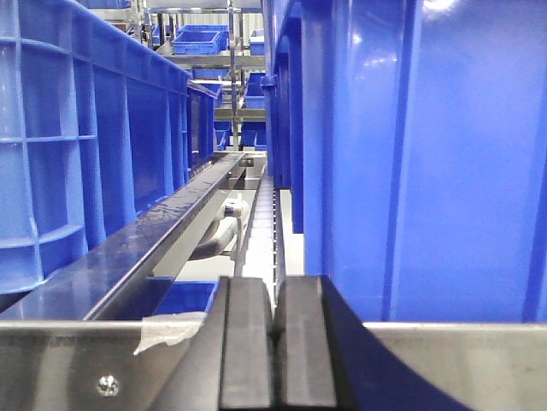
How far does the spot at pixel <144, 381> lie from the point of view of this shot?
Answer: Around 7.1 in.
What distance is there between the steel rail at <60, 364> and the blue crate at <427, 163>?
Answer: Around 7.0 in.
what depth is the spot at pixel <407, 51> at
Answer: Around 6.3 in.
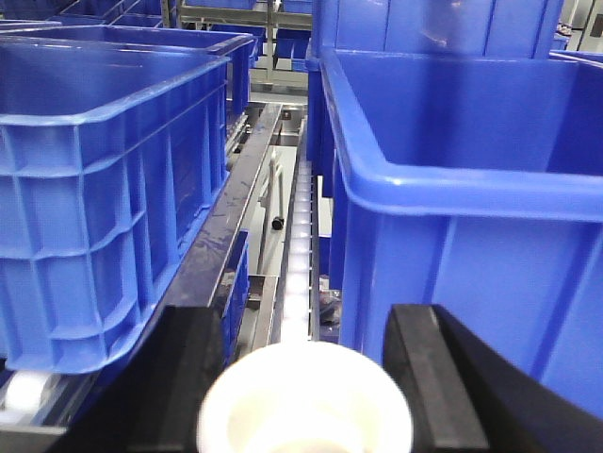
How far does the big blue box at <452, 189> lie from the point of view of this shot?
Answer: Around 7.2 in.
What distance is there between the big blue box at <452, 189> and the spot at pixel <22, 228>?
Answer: Around 8.5 in.
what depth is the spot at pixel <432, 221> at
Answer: Around 7.9 in.
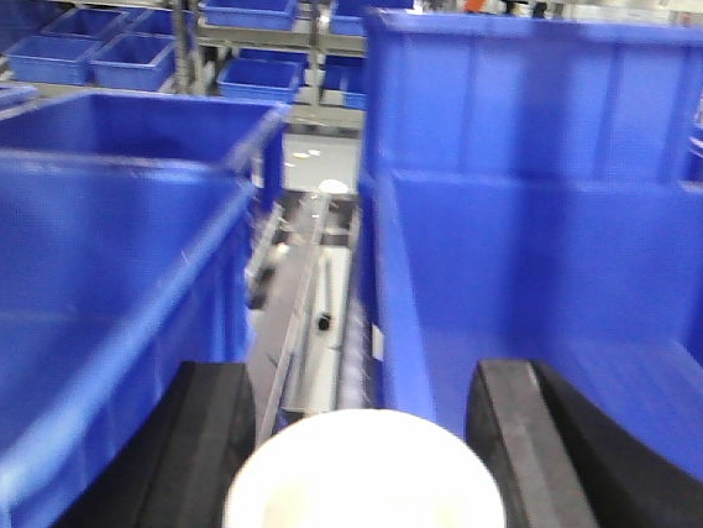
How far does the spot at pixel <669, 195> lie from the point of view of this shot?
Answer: Around 22.7 in.
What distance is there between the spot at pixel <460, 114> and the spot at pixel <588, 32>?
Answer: Around 5.3 in.
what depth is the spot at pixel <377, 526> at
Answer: Around 3.5 in.
